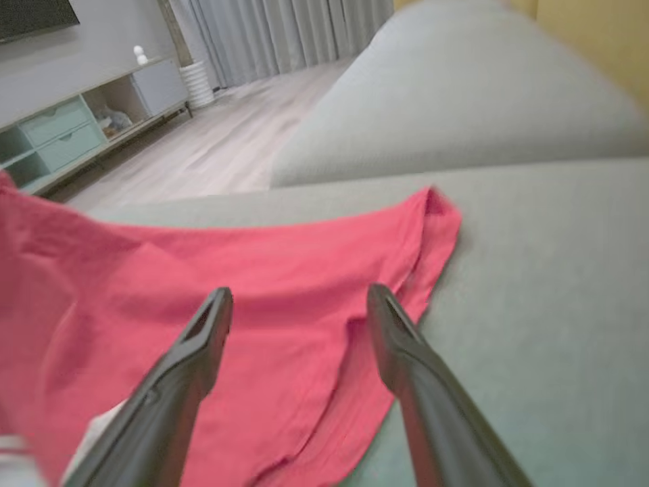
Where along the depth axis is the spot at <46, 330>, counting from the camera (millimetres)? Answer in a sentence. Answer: The depth of the spot at <46, 330> is 185 mm.
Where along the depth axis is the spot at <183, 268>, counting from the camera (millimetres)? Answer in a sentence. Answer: The depth of the spot at <183, 268> is 226 mm.
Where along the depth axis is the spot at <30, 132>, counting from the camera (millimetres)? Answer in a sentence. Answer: The depth of the spot at <30, 132> is 1699 mm.
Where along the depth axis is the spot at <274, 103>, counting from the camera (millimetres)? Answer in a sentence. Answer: The depth of the spot at <274, 103> is 2585 mm.
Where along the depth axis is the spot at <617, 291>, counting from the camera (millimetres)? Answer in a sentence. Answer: The depth of the spot at <617, 291> is 180 mm.
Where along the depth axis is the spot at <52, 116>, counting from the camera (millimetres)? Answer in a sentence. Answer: The depth of the spot at <52, 116> is 1812 mm.
